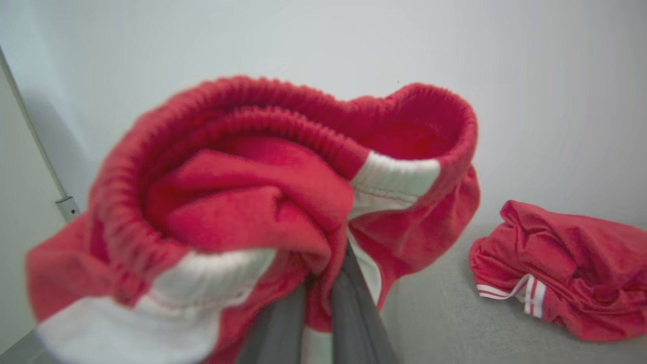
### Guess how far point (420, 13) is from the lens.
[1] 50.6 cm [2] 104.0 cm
1

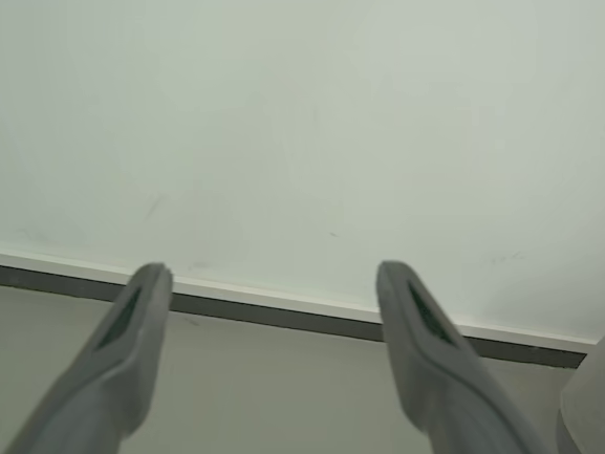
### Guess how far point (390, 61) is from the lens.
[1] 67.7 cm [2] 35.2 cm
1

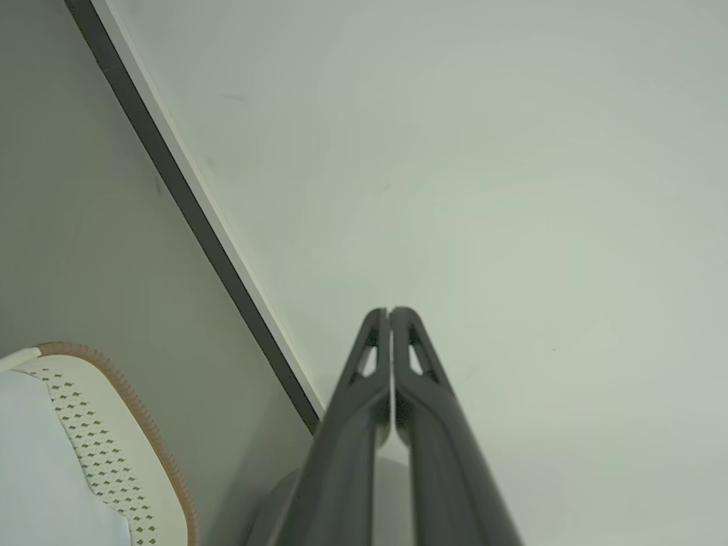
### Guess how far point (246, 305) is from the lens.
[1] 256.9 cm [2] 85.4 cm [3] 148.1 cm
2

